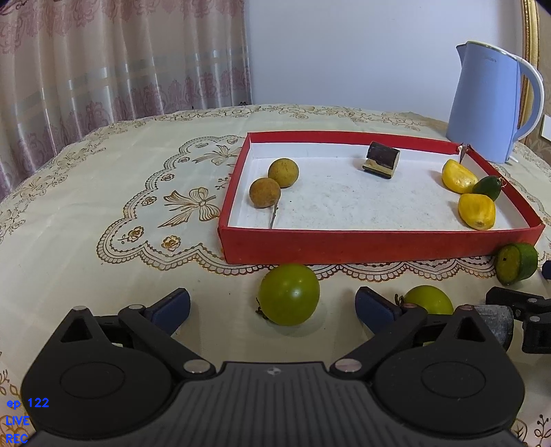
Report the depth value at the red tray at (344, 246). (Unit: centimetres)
About 16.3 centimeters
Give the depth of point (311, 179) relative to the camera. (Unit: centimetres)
About 26.7 centimeters
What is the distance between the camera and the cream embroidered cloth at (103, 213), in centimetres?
About 24.1 centimeters
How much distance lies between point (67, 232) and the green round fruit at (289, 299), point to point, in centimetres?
About 25.2 centimeters
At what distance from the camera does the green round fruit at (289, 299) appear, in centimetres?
About 12.9 centimeters
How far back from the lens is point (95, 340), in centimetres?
About 6.2 centimeters
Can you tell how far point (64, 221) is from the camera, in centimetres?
About 23.2 centimeters
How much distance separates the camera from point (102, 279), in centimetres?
About 16.9 centimeters
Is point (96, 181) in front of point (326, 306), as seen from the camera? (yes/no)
No
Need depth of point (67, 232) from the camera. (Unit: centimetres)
About 21.6 centimeters
